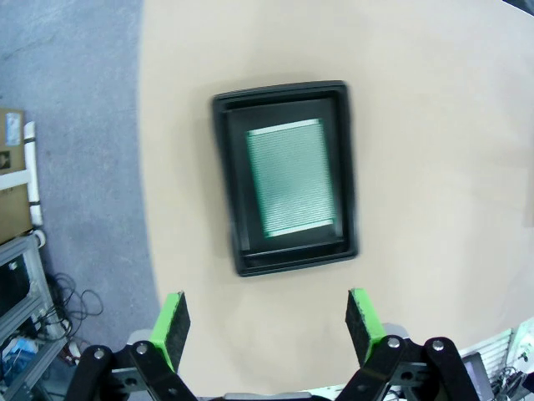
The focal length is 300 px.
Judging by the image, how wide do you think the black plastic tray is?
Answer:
around 0.130 meters
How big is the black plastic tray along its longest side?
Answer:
around 0.190 meters
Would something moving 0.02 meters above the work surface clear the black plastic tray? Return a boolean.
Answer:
false
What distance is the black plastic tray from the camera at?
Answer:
around 0.307 meters
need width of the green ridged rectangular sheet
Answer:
around 0.083 meters
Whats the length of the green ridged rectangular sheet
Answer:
around 0.119 meters
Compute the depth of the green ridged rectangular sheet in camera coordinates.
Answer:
around 0.327 meters
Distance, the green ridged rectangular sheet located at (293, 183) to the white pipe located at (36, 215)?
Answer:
around 1.417 meters
